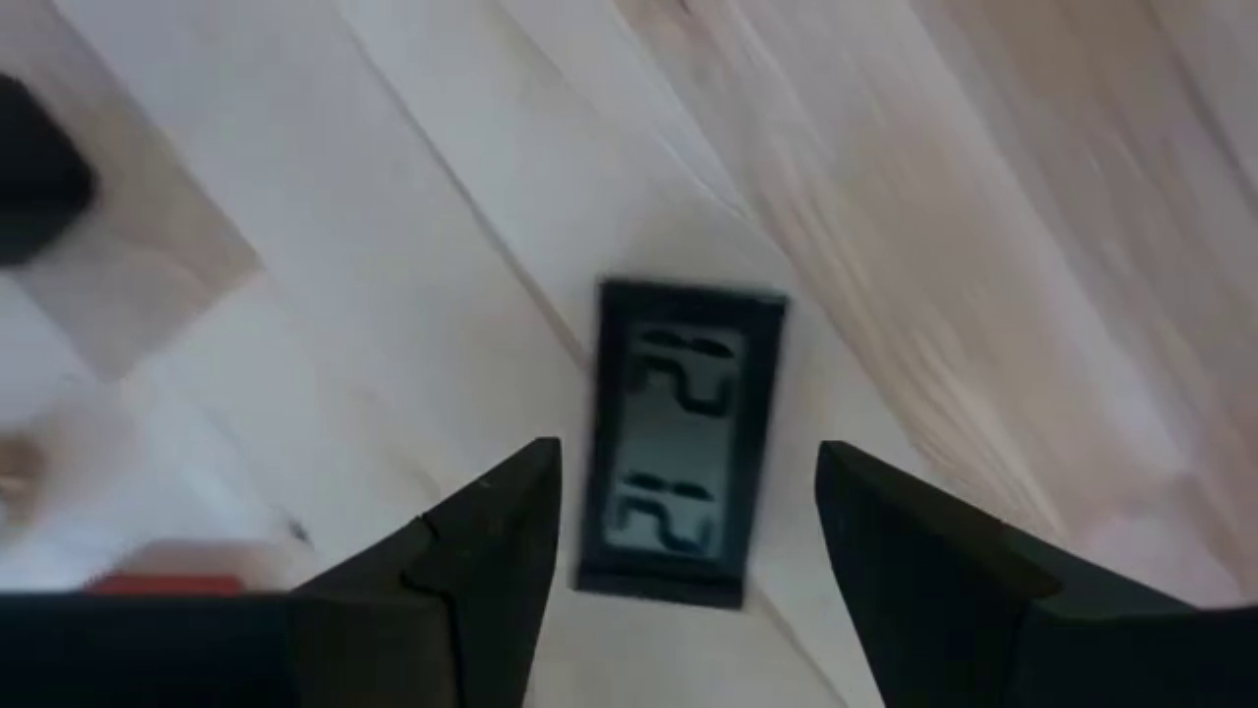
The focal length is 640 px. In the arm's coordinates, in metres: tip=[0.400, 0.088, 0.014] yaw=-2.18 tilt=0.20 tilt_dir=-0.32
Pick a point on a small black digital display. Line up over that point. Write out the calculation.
Small black digital display: pixel (679, 463)
Spot straight below the gripper: (690, 446)
Gap right in the picture ≈ -0.001 m
Gap up in the picture ≈ -0.003 m
Picture right, in the arm's axes = (cos(yaw), sin(yaw)) = (cos(-2.18), sin(-2.18)) = (-0.572, -0.820)
Picture up, in the arm's axes = (-sin(yaw), cos(yaw)) = (0.820, -0.572)
Move = gap right × picture right + gap up × picture up = -0.001 × (-0.572, -0.820) + (-0.003) × (0.820, -0.572) = (-0.002, 0.003) m
New position = tip + move = (0.400, 0.088) + (-0.002, 0.003) = (0.398, 0.091) m
Length of the move = √((-0.002)² + 0.003²) = 0.004 m
Already lined up (within 0.02 m)? 0.004 < 0.02, so yes
